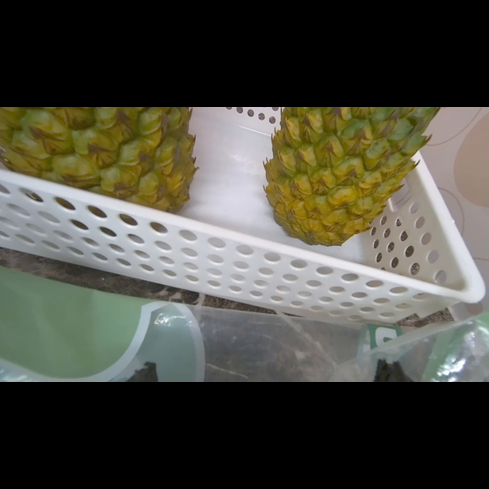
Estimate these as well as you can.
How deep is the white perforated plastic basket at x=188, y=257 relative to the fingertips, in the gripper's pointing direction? Around 2.0 in forward.
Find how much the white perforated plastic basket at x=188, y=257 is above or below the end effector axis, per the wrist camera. Target offset 1.0 in up.
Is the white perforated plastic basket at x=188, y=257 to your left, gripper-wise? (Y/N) Y
